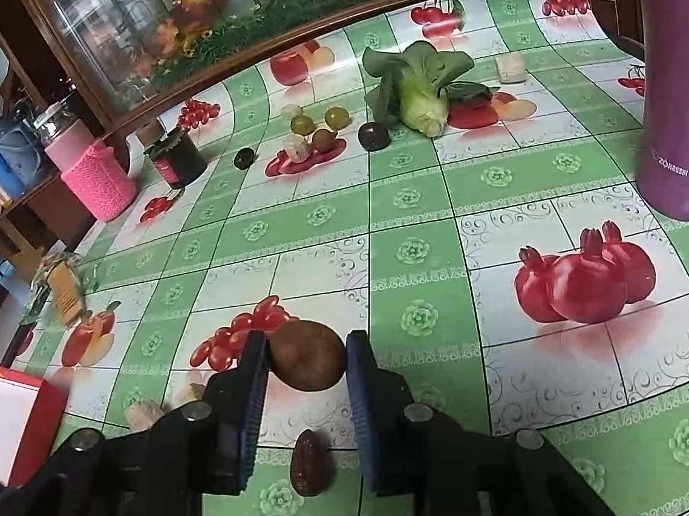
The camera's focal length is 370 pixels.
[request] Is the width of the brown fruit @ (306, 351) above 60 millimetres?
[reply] no
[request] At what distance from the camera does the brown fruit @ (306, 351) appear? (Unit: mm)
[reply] 109
